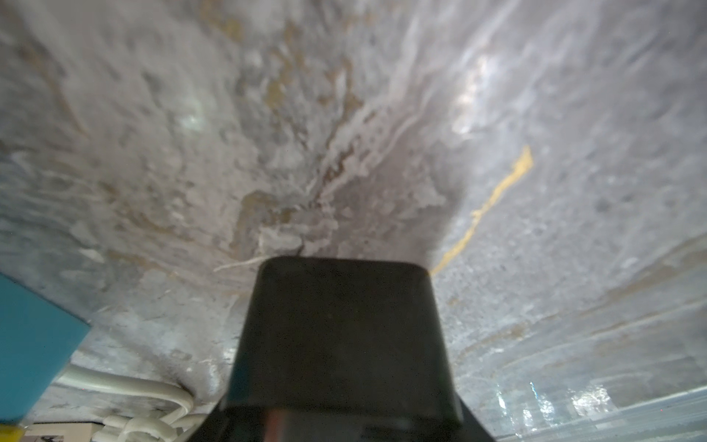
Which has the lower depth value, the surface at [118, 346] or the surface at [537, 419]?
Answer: The surface at [118, 346].
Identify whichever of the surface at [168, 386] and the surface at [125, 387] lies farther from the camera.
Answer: The surface at [168, 386].
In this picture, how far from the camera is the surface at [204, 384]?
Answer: 0.15 meters.
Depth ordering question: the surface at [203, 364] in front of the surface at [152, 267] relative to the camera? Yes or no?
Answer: No.
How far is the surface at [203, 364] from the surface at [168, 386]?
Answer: 0.04 meters.
